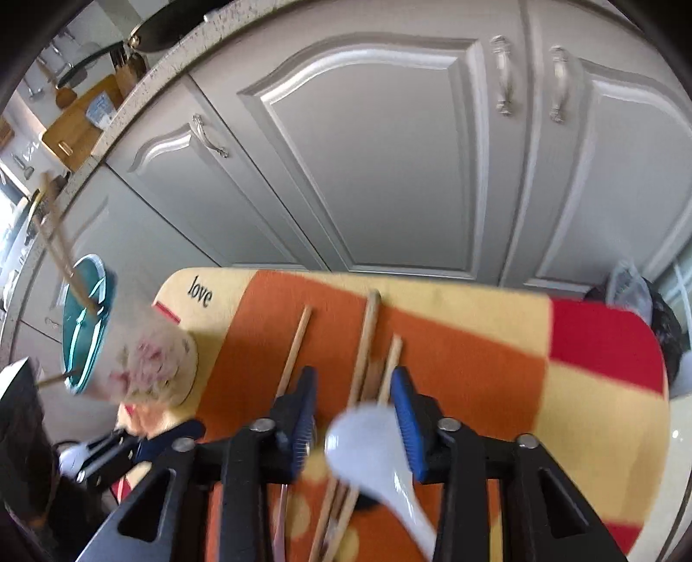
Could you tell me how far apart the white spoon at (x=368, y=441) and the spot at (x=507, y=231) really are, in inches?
about 17.5 inches
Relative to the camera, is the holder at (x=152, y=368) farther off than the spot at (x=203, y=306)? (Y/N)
N
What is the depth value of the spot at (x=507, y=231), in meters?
about 0.410 meters
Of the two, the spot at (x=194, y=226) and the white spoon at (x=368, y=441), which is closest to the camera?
the white spoon at (x=368, y=441)
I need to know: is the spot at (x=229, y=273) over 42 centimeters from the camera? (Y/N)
N
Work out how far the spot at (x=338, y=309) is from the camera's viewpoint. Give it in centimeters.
about 20.4 centimeters
